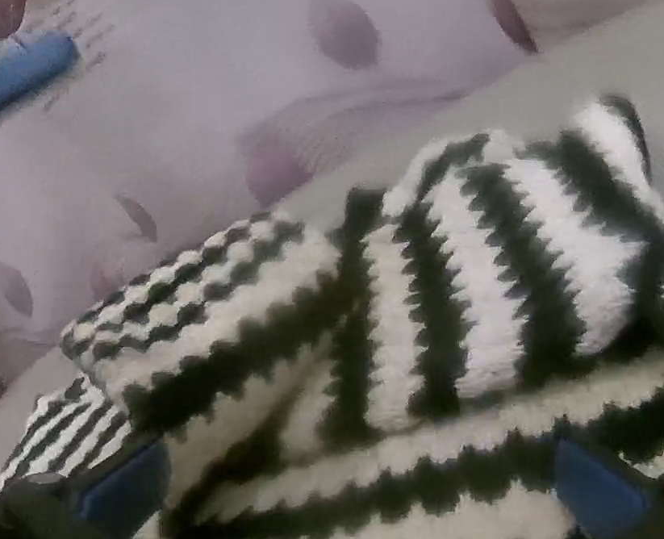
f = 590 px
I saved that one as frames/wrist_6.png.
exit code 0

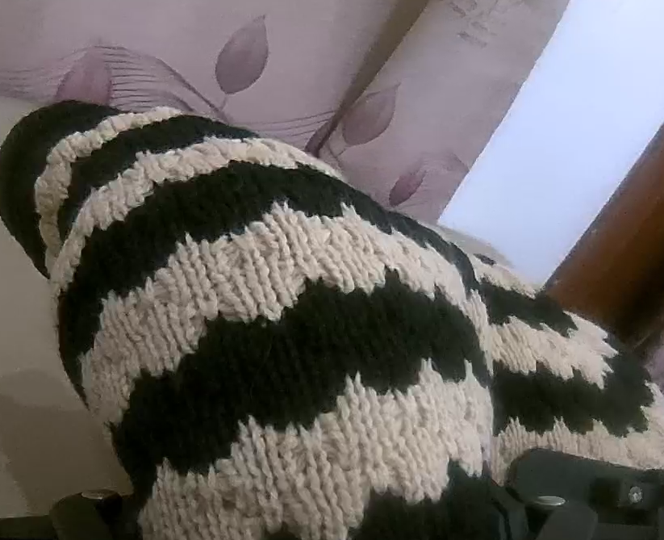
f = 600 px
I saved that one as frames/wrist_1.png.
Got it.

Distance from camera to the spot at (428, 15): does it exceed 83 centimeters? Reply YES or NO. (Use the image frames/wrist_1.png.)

NO

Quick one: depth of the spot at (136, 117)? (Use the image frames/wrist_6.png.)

56.4 centimeters

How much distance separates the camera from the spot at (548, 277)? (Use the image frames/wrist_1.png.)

112.3 centimeters

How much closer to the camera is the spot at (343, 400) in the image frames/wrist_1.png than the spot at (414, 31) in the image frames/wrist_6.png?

40.4 centimeters

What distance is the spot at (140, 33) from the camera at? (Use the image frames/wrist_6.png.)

52.1 centimeters

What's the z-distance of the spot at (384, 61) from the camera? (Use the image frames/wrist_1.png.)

66.1 centimeters

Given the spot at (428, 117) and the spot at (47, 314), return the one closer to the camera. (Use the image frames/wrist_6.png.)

the spot at (428, 117)

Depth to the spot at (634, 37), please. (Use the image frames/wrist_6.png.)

39.6 centimeters

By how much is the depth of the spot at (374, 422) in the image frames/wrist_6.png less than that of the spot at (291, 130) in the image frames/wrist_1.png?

46.2 centimeters

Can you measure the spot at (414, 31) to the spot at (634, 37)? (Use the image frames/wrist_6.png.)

18.7 centimeters

